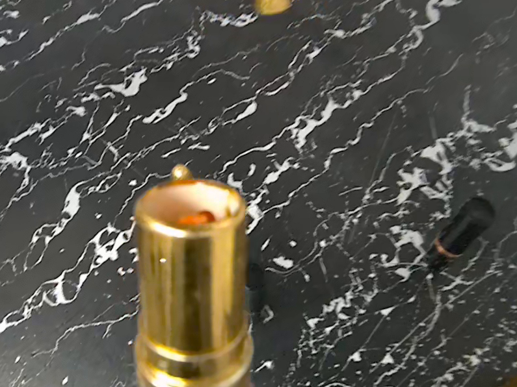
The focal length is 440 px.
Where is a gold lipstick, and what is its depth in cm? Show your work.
Location: (195, 347)
Edge pixels: (135, 354), (251, 354)
Apparent size = 251 - 135 = 116 px
True size ≈ 1.8 cm
Distance = focal length · true size / apparent size = 440 · 1.8 / 116 = 6.8 cm
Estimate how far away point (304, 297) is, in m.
0.342
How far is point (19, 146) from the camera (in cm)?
44.7
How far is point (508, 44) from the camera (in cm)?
45.0
